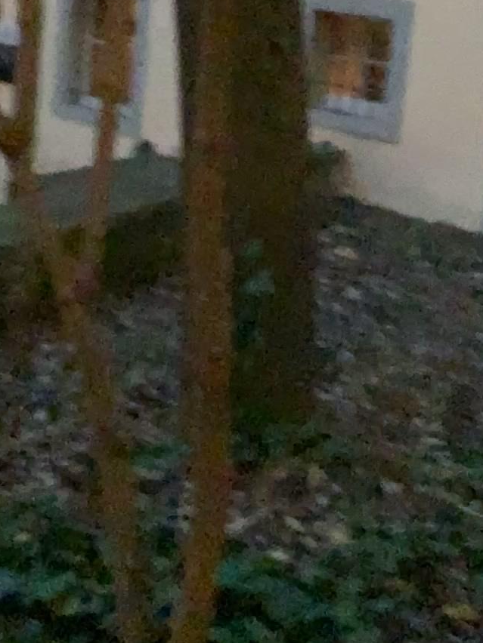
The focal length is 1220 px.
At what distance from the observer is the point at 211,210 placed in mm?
1876

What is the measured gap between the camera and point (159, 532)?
7.68ft

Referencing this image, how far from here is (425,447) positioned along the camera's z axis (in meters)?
3.38

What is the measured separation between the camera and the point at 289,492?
293 centimetres

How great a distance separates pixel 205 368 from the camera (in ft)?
6.29

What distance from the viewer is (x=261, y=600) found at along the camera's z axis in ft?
7.95

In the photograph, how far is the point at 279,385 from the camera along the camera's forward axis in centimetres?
303
